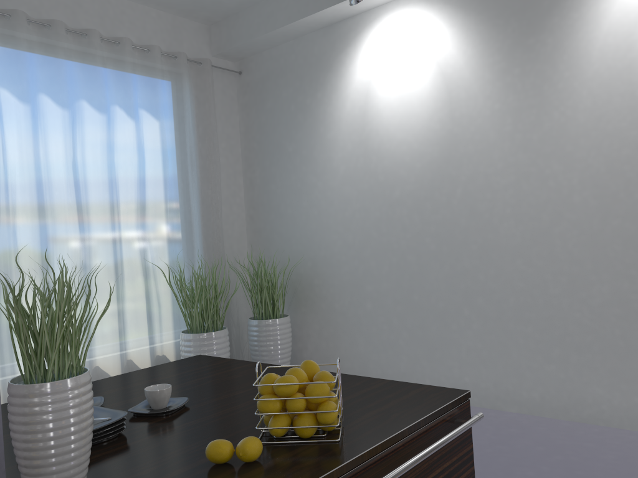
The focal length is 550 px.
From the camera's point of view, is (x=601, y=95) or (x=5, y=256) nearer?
(x=601, y=95)

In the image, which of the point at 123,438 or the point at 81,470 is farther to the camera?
the point at 123,438

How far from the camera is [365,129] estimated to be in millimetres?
4665

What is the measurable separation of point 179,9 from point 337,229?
2.46 m

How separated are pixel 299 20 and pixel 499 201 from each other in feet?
7.49

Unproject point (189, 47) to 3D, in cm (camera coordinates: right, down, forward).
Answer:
(-123, -182, 524)

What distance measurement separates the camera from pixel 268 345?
485 centimetres

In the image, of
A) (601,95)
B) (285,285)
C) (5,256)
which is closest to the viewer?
(601,95)

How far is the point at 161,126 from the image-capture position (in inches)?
190

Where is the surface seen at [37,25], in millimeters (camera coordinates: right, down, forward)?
(-2105, -1597, 4134)

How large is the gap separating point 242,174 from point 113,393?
3.98 metres

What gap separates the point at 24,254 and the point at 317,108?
2.67 m

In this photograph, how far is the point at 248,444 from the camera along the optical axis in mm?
1185

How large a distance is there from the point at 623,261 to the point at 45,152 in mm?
4072

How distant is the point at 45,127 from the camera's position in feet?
13.5

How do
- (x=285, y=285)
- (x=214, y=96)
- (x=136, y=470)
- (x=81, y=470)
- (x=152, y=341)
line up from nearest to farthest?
(x=81, y=470)
(x=136, y=470)
(x=152, y=341)
(x=285, y=285)
(x=214, y=96)

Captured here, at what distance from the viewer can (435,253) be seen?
14.1 feet

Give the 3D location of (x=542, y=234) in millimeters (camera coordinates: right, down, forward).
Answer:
(1523, -32, 3758)

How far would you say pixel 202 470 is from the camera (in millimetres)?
1174

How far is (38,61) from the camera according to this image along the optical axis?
13.5 feet

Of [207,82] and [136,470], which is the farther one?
[207,82]

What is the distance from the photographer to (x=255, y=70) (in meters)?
5.49

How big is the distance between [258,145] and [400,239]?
1.87m
